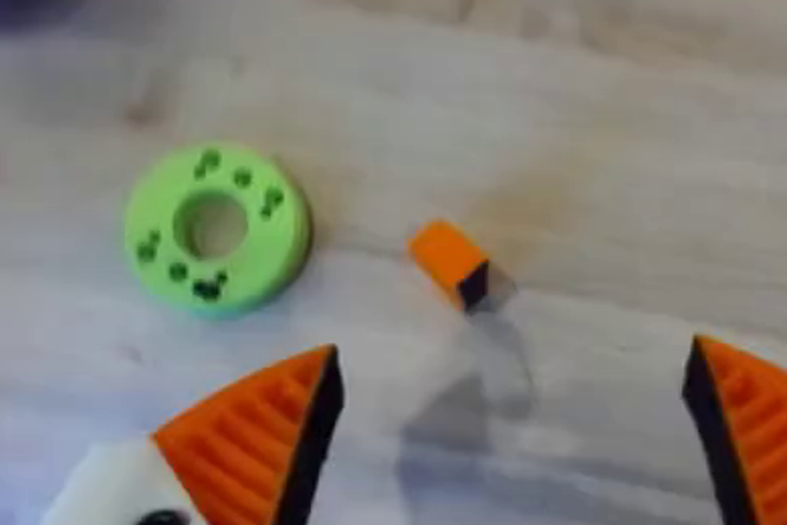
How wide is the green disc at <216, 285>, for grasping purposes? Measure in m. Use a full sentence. The real-world width of the green disc at <216, 285> is close to 0.086 m.
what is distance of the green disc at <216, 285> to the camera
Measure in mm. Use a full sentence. From the lens, the green disc at <216, 285> is about 368 mm away.
